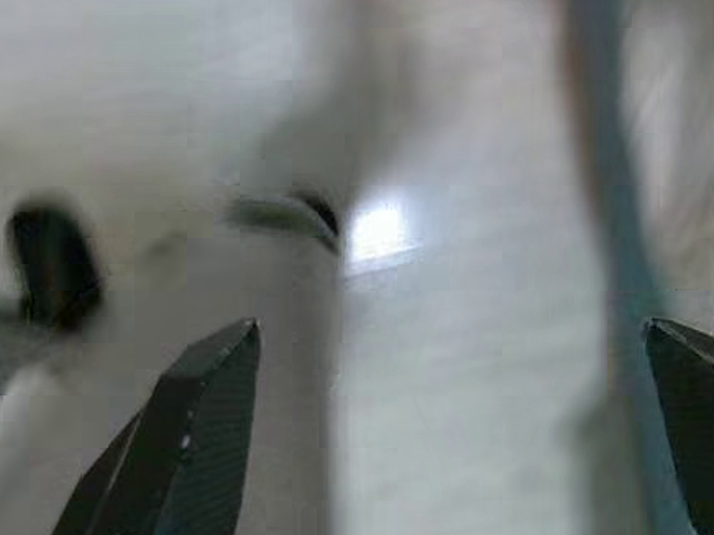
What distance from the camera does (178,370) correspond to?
0.092 m

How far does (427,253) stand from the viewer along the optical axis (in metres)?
0.593

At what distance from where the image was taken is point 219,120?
1.980 feet

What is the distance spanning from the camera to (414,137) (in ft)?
1.909

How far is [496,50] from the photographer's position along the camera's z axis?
558 millimetres

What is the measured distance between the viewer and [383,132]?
0.587 meters

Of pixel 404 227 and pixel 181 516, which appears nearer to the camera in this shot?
pixel 181 516

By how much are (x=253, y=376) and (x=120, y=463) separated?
3.5 cm

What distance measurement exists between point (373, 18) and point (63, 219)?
31.1 centimetres

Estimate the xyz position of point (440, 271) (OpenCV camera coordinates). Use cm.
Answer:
(7.5, 0.4, 59.2)

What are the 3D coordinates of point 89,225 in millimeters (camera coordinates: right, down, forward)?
(-242, -38, 618)

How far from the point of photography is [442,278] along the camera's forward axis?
59.2 cm

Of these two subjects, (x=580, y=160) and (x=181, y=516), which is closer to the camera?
(x=181, y=516)

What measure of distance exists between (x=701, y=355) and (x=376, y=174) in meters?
0.512

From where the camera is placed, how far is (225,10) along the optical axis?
57.8 cm

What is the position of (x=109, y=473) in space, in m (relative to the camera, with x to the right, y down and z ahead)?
(-0.028, 0.023, 0.077)

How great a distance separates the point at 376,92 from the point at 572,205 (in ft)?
0.645

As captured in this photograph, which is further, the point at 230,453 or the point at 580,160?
the point at 580,160

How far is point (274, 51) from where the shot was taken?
584mm

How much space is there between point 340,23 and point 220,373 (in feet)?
1.711
